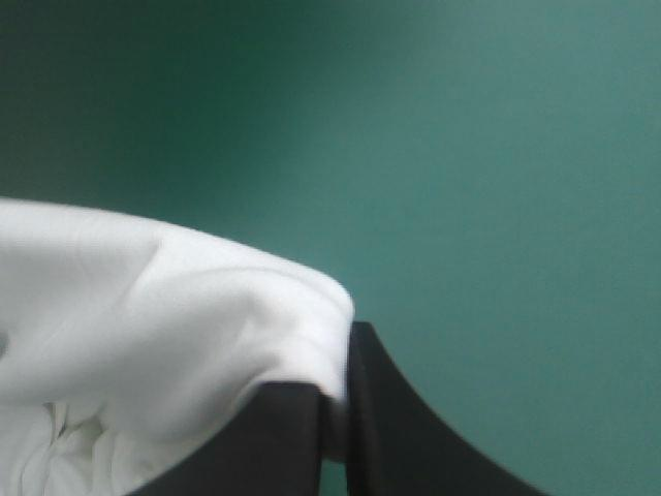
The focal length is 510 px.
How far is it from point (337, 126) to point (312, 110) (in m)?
0.027

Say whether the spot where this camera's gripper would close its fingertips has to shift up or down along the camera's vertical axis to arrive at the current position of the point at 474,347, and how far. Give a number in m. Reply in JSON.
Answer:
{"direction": "down", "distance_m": 0.059}

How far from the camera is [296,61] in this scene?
1.526 ft

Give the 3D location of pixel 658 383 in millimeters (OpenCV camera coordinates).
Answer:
(239, 116, 373)

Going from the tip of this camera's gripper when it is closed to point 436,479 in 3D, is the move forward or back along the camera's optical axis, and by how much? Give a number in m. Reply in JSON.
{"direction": "back", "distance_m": 0.060}

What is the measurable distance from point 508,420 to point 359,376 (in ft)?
1.034

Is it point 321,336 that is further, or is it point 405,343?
point 405,343

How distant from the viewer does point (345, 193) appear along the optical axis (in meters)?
0.421

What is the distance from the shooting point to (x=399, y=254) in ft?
1.324

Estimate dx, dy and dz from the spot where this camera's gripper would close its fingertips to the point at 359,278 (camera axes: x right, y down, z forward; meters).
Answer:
(0.022, 0.010, 0.272)

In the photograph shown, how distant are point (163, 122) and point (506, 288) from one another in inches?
12.33

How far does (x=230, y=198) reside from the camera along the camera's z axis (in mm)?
414

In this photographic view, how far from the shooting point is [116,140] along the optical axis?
0.429 m

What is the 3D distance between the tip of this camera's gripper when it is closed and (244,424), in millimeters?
48

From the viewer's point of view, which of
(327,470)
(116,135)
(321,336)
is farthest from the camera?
(116,135)

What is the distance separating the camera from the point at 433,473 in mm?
64

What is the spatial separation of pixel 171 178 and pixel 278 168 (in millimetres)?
87

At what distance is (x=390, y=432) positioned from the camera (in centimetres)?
7.5

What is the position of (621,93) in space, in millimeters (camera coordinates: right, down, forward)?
(262, -117, 463)

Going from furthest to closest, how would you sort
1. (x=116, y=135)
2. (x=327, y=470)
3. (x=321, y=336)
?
1. (x=116, y=135)
2. (x=327, y=470)
3. (x=321, y=336)

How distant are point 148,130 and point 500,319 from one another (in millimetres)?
324

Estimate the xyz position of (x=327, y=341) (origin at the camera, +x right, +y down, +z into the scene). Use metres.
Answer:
(0.000, 0.025, 0.107)

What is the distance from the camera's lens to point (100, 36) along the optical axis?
1.540 feet

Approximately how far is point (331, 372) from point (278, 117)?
14.63 inches

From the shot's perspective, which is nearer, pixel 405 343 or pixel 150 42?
pixel 405 343

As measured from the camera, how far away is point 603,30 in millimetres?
486

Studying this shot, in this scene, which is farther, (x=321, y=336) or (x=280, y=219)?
(x=280, y=219)
